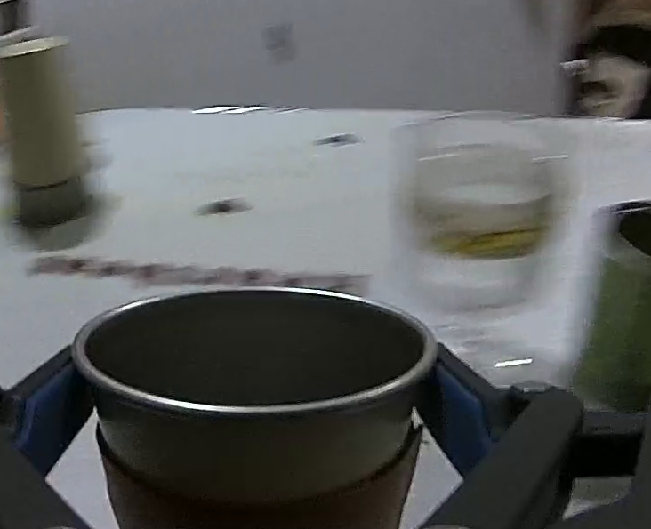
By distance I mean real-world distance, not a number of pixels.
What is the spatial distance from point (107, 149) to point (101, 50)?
0.794m

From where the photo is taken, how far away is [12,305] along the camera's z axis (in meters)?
0.375

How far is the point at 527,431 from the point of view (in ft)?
0.278

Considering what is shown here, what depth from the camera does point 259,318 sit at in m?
0.159

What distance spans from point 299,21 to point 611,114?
2.087 feet

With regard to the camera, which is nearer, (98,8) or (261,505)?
(261,505)

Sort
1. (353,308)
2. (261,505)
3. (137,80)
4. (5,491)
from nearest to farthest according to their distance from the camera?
(5,491)
(261,505)
(353,308)
(137,80)

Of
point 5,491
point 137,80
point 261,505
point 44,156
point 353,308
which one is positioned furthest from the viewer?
point 137,80

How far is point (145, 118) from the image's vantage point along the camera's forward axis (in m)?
0.690

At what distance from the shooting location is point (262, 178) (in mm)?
543

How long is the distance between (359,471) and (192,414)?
3.2 cm

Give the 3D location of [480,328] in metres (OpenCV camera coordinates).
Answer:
(0.086, 0.036, 0.358)

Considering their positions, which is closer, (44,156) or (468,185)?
(468,185)

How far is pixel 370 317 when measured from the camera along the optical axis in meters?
0.150

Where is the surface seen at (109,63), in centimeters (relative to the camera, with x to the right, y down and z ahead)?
(-45.0, -41.8, 129.0)

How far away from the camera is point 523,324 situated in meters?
0.362

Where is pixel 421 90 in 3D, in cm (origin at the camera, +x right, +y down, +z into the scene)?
(19.1, -33.7, 125.8)

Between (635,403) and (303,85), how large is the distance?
3.603 feet

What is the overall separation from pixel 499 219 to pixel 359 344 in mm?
124

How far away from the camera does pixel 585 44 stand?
1.180m

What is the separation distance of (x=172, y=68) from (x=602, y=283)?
1168 millimetres

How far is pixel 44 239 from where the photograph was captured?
17.81 inches

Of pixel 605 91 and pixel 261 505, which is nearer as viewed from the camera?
pixel 261 505
